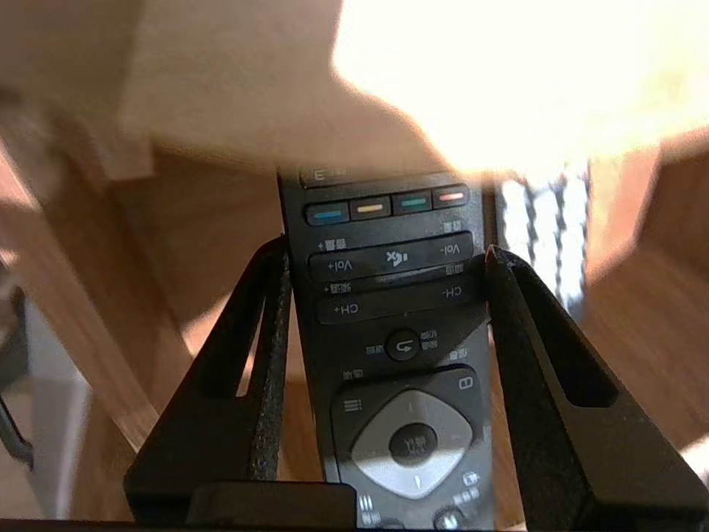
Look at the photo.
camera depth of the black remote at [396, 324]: 4.2 inches
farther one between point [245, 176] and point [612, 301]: Point [612, 301]
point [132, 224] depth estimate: 7.4 inches
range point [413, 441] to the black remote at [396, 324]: 1.1 inches
